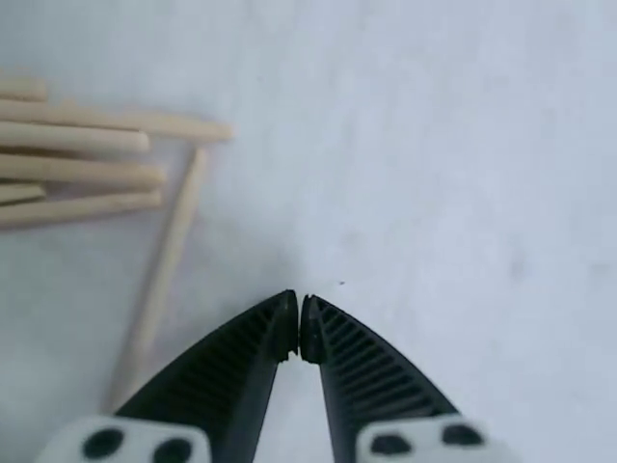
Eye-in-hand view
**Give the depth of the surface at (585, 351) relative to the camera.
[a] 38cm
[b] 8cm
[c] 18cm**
c

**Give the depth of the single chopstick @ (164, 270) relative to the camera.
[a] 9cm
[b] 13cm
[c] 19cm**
b

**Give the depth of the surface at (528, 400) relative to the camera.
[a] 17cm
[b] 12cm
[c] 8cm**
a

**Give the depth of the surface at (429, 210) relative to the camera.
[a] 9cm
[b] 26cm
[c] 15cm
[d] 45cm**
c

